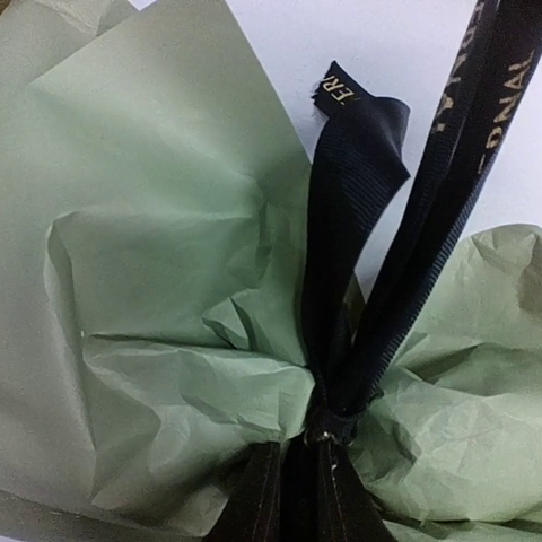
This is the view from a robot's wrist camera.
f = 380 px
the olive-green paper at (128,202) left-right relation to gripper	left
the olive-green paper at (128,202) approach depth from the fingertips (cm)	6.4
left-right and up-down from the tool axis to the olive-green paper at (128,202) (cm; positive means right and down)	[-6.5, -5.2]
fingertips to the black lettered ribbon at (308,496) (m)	0.023
